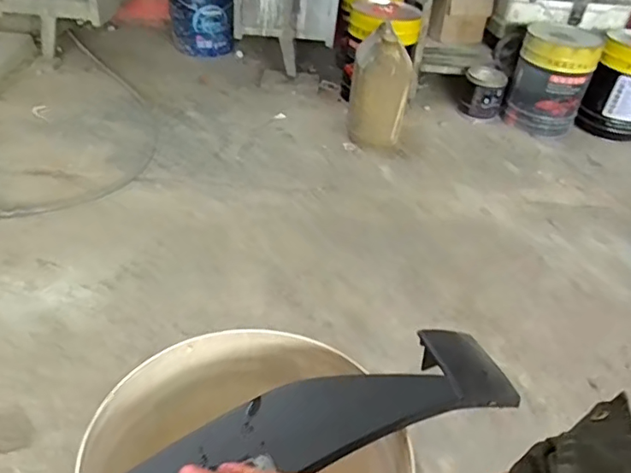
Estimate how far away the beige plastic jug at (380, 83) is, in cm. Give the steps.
Opposite edges: (390, 21), (372, 146)
Physical span ≈ 41.3 cm
Span in pixels = √((390 − 372)² + (146 − 21)²) = 126 px
Focal length ≈ 530 px
Distance = focal length × physical span / span in pixels = 530 × 41.3 / 126 = 173.7 cm
